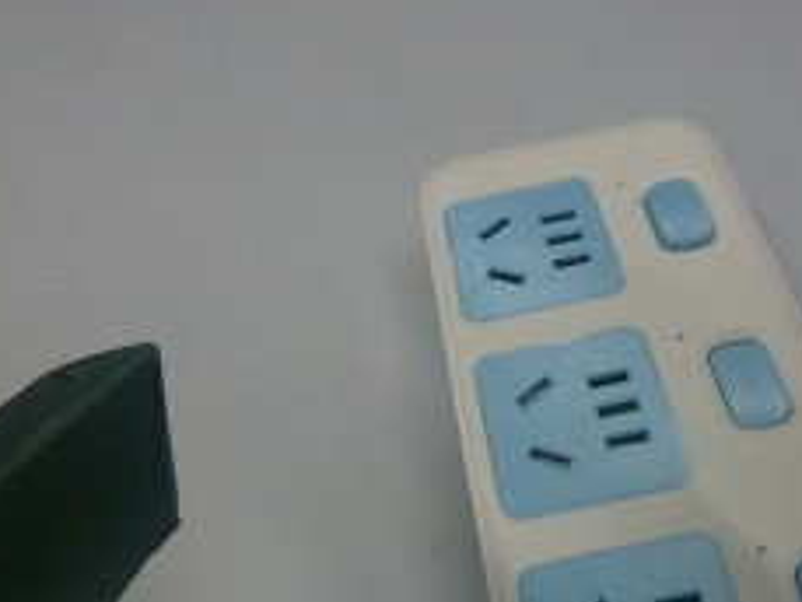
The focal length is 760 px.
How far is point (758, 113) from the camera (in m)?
0.216
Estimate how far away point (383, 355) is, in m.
0.187
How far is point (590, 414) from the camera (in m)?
0.139
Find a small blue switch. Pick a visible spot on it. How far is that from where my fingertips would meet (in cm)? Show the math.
Where the fingertips would meet: at (531, 379), depth ~ 11.2 cm
Small blue switch: at (677, 208), depth ~ 16.2 cm
Ahead = object depth - fingertip depth = 16.2 - 11.2 = 5.0 cm
Right of the fingertips ~ 3.5 cm
Down from the fingertips ~ -3.3 cm
Distance = sqrt(ahead**2 + right**2 + down**2) = sqrt(5.0**2 + 3.5**2 + (-3.3)**2) = 6.9 cm
